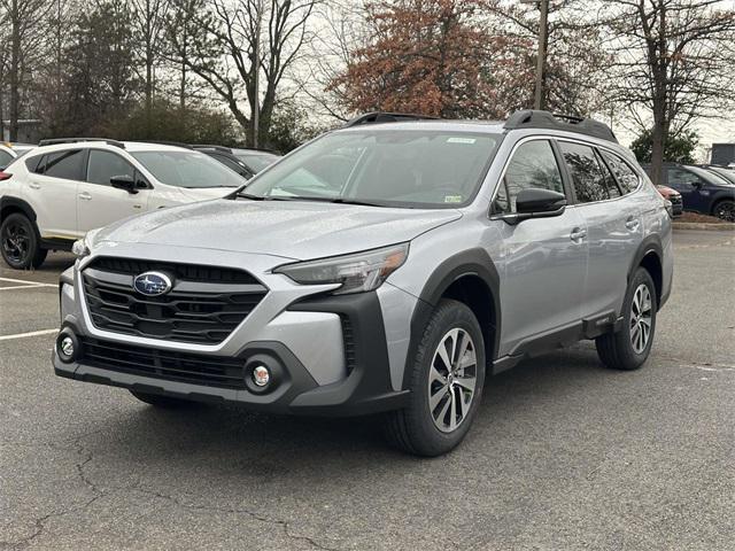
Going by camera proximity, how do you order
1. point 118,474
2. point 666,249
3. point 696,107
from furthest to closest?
point 696,107, point 666,249, point 118,474

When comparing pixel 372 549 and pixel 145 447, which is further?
pixel 145 447

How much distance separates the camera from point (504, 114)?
24797 millimetres

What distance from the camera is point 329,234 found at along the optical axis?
405 cm

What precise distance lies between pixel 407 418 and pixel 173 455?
1.19m

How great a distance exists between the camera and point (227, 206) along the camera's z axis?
16.1 feet

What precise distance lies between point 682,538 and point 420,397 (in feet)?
4.17

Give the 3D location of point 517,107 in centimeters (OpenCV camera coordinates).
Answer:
(425, -477, 2522)

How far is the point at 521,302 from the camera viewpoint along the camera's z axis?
5.00 m

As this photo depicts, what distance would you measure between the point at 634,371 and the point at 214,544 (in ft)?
13.6

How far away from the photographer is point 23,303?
29.3ft

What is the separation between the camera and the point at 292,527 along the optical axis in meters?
3.54

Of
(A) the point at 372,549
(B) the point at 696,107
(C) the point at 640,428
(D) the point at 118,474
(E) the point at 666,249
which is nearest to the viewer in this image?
(A) the point at 372,549

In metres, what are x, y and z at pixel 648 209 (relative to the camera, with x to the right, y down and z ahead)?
(2.14, -0.50, 6.77)

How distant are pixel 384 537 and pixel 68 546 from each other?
1192mm

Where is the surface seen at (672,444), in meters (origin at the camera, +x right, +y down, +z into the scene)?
(1.63, 0.91, 4.76)

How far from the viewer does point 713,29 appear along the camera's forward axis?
2194 centimetres

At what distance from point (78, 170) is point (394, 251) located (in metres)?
8.32

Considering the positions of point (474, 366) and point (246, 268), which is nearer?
point (246, 268)

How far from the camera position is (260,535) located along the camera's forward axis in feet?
11.3

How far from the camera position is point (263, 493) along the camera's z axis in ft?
12.8

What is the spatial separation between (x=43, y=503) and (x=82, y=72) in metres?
44.3

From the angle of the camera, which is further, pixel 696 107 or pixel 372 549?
pixel 696 107
